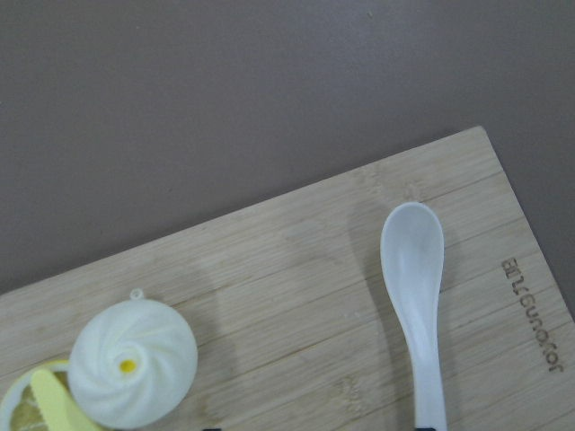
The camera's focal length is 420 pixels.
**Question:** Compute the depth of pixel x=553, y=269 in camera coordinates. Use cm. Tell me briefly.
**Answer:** About 27.3 centimeters from the camera.

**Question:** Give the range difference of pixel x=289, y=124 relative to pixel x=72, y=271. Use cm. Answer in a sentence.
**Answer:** My estimate is 4.8 centimeters.

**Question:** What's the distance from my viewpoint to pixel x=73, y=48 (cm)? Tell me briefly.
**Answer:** Estimated at 26.9 centimeters.

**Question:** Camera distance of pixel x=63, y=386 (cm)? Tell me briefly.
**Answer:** Roughly 20.9 centimeters.

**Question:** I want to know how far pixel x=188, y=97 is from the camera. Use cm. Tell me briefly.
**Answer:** Approximately 27.1 centimeters.

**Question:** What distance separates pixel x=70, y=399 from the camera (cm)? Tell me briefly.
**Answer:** 20.7 centimeters or so.

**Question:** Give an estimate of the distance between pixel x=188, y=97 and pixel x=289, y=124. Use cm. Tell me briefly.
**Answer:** Looks like 6.8 centimeters.

